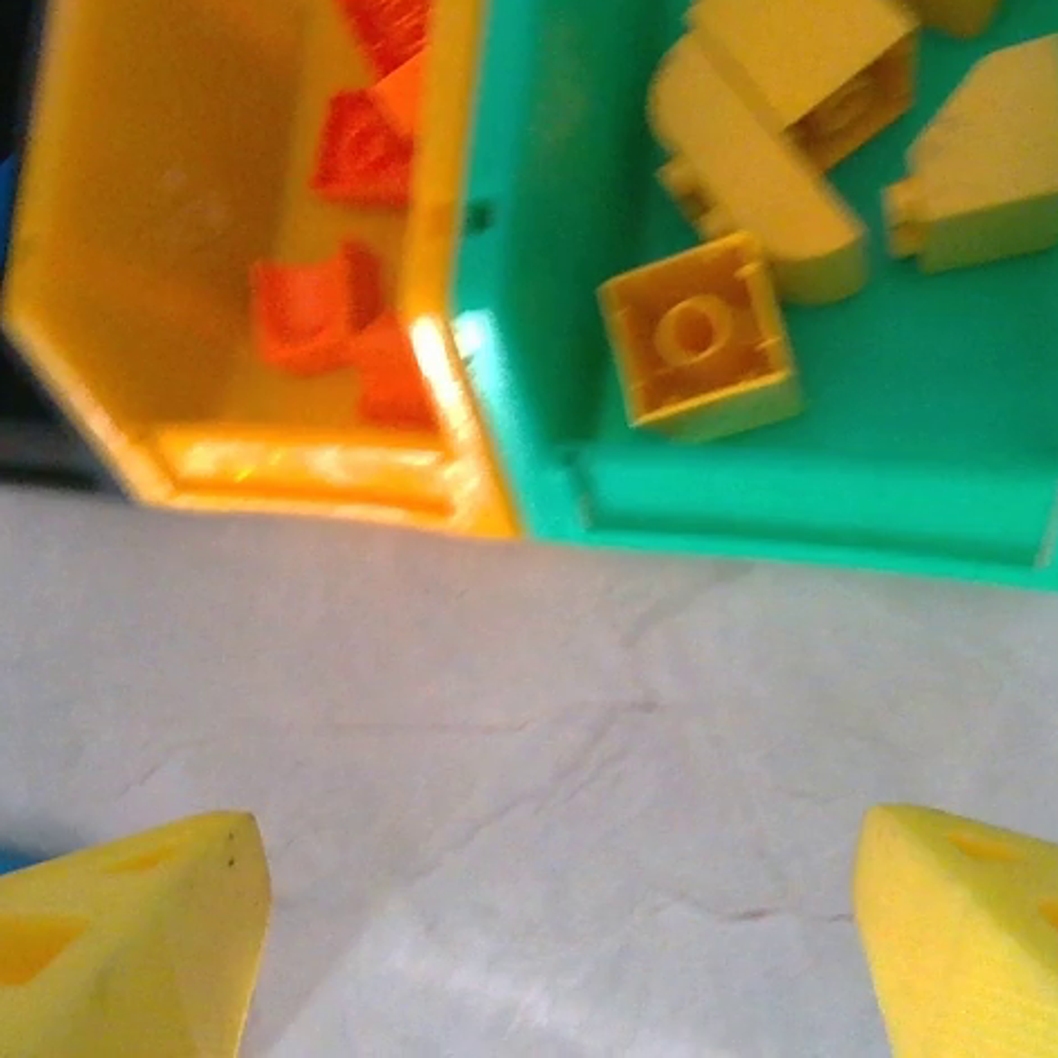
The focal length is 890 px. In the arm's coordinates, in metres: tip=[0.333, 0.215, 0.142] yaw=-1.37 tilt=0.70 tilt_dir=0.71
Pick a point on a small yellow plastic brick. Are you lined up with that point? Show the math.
Small yellow plastic brick: pixel (695, 317)
Where the gripper would land if lowered vertically: (759, 736)
Offset right in the picture ≈ -0.001 m
Offset up in the picture ≈ 0.088 m
Picture right, in the arm's axes = (cos(yaw), sin(yaw)) = (cos(-1.37), sin(-1.37)) = (0.199, -0.980)
Picture up, in the arm's axes = (-sin(yaw), cos(yaw)) = (0.980, 0.199)
Move = offset right × picture right + offset up × picture up = -0.001 × (0.199, -0.980) + 0.088 × (0.980, 0.199) = (0.086, 0.018) m
Target = tip + move = (0.333, 0.215) + (0.086, 0.018) = (0.419, 0.233) m
Distance to move = √(0.086² + 0.018²) = 0.088 m
Lined up (within 0.02 m)? 0.088 ≥ 0.02, so no
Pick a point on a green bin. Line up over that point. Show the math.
Green bin: pixel (993, 430)
Where the gripper would land if lowered vertically: (759, 736)
Offset right in the picture ≈ 0.055 m
Offset up in the picture ≈ 0.068 m
Picture right, in the arm's axes = (cos(yaw), sin(yaw)) = (cos(-1.37), sin(-1.37)) = (0.199, -0.980)
Picture up, in the arm's axes = (-sin(yaw), cos(yaw)) = (0.980, 0.199)
Move = offset right × picture right + offset up × picture up = 0.055 × (0.199, -0.980) + 0.068 × (0.980, 0.199) = (0.078, -0.040) m
Target = tip + move = (0.333, 0.215) + (0.078, -0.040) = (0.411, 0.175) m
Distance to move = √(0.078² + (-0.040)²) = 0.088 m
Lined up already (within 0.02 m)? 0.088 ≥ 0.02, so no
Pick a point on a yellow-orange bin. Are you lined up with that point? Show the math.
Yellow-orange bin: pixel (180, 102)
Where the gripper would land if lowered vertically: (759, 736)
Offset right in the picture ≈ -0.138 m
Offset up in the picture ≈ 0.169 m
Picture right, in the arm's axes = (cos(yaw), sin(yaw)) = (cos(-1.37), sin(-1.37)) = (0.199, -0.980)
Picture up, in the arm's axes = (-sin(yaw), cos(yaw)) = (0.980, 0.199)
Move = offset right × picture right + offset up × picture up = -0.138 × (0.199, -0.980) + 0.169 × (0.980, 0.199) = (0.138, 0.169) m
Target = tip + move = (0.333, 0.215) + (0.138, 0.169) = (0.471, 0.384) m
Distance to move = √(0.138² + 0.169²) = 0.218 m
Lined up (within 0.02 m)? 0.218 ≥ 0.02, so no
